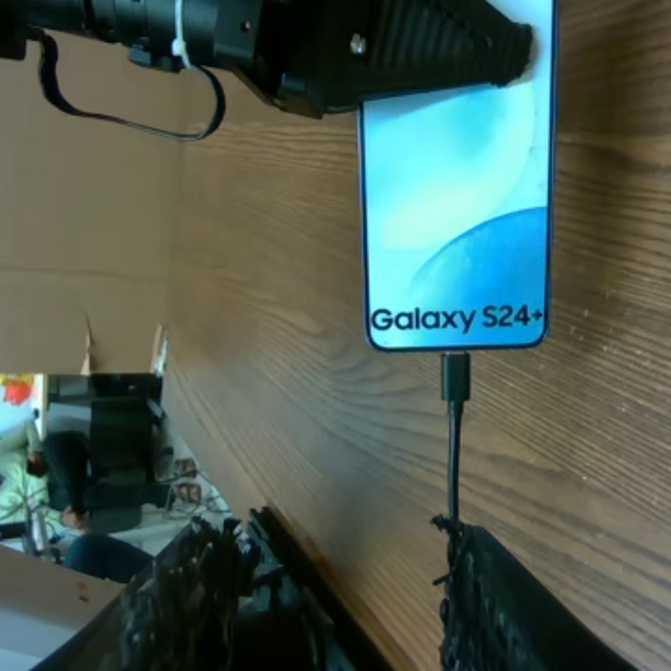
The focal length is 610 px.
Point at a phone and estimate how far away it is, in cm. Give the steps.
Location: (455, 146)
Edge pixels: (362, 175), (550, 175)
Size in pixels = 550 − 362 = 188 px
Physical size ≈ 7.2 cm
Depth = focal length × physical size / size in pixels = 610 × 7.2 / 188 = 23.4 cm
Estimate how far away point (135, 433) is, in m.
2.874
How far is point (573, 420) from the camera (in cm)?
29.9
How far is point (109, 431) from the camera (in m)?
2.817
